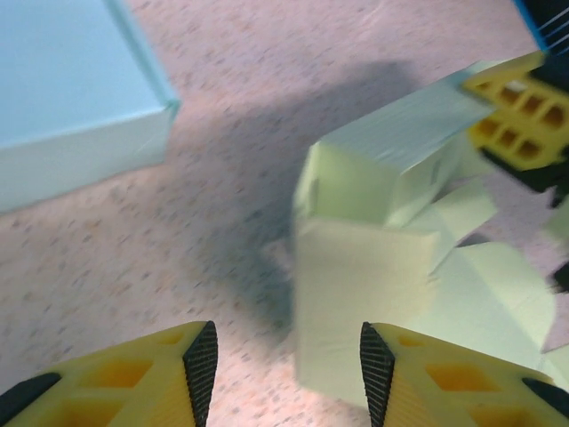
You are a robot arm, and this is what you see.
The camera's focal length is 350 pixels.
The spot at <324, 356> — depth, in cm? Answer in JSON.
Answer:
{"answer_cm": 13.4}
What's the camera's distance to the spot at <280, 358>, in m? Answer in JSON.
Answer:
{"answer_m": 0.176}
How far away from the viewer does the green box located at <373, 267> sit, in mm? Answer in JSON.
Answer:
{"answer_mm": 103}
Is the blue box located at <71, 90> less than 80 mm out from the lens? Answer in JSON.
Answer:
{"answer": false}
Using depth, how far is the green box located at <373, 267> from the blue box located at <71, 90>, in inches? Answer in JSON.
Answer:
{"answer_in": 4.9}
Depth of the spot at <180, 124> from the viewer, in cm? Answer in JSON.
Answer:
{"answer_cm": 19.2}
